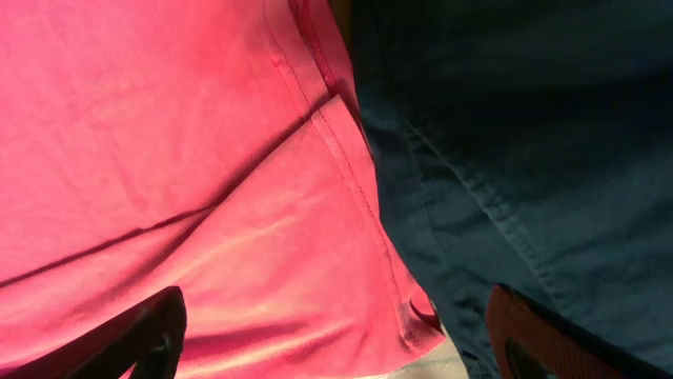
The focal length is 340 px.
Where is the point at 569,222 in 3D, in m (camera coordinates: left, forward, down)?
(-0.100, 0.144, 0.015)

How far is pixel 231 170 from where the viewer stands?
191 mm

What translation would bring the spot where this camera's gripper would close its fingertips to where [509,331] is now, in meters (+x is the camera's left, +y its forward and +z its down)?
(-0.044, -0.011, 0.001)

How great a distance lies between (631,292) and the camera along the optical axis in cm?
14.8

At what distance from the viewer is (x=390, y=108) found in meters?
0.163

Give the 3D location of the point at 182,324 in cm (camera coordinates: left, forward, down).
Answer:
(4.3, 9.5, 3.8)

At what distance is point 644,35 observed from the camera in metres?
0.138

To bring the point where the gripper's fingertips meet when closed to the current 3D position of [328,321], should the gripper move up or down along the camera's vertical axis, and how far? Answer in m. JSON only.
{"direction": "down", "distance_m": 0.047}

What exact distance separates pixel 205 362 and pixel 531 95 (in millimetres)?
239

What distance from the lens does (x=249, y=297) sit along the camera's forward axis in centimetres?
20.8

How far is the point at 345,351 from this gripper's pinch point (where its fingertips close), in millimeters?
134

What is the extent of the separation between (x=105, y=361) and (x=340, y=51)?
15.6cm

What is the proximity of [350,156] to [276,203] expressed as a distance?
0.050 metres

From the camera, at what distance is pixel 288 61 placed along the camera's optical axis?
6.92 inches

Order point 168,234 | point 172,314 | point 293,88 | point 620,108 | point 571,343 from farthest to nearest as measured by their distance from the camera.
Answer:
point 168,234 → point 293,88 → point 620,108 → point 172,314 → point 571,343

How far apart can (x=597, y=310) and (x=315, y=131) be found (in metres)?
0.159

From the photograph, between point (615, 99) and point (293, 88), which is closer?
point (615, 99)

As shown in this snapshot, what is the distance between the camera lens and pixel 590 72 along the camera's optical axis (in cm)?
14.4

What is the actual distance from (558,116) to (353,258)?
12.3 cm

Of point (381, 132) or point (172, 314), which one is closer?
point (172, 314)

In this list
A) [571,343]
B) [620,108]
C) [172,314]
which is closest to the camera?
[571,343]

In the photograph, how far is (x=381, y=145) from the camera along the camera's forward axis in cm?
16.3

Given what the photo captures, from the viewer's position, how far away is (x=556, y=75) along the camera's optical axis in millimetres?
147

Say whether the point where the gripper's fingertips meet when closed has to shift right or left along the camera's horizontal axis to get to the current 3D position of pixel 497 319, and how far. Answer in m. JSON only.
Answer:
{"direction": "right", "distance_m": 0.044}

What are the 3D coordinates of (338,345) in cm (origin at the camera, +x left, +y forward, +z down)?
(-0.3, 21.1, 9.8)

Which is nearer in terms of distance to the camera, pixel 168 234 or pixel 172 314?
pixel 172 314

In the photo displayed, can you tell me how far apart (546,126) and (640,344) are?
10.9 cm
